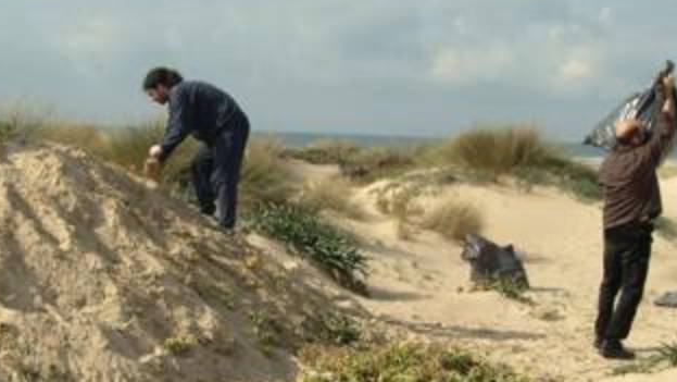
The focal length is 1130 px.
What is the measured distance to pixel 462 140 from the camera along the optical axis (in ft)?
48.1

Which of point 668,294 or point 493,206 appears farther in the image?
point 493,206

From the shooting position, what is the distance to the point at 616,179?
21.3ft

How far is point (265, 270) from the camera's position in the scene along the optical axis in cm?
672

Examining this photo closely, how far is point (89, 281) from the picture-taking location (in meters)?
5.51

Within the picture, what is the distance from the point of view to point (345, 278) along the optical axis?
9047 millimetres

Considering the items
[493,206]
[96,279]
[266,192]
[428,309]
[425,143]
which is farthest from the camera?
[425,143]

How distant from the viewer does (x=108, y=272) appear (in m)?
5.64

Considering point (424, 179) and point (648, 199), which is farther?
point (424, 179)

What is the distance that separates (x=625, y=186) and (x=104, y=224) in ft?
9.43

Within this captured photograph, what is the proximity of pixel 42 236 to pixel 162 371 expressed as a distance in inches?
40.4

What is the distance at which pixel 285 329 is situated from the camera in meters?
6.19

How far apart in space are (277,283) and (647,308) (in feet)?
12.4

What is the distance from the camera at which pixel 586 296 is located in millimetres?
9776

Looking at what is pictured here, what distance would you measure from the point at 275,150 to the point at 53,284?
8.08m

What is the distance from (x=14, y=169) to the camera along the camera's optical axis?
5.98 m

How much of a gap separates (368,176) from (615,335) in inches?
340

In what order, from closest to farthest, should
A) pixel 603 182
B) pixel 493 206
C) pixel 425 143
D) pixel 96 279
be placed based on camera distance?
pixel 96 279 < pixel 603 182 < pixel 493 206 < pixel 425 143

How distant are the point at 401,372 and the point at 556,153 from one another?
969cm

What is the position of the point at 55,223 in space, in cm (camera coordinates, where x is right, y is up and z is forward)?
(-146, -17, 575)

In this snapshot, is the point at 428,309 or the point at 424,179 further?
the point at 424,179

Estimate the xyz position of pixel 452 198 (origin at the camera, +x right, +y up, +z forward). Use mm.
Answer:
(1296, -93, 13185)

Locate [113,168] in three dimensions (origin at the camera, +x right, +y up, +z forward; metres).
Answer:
(-1.36, 0.14, 6.73)
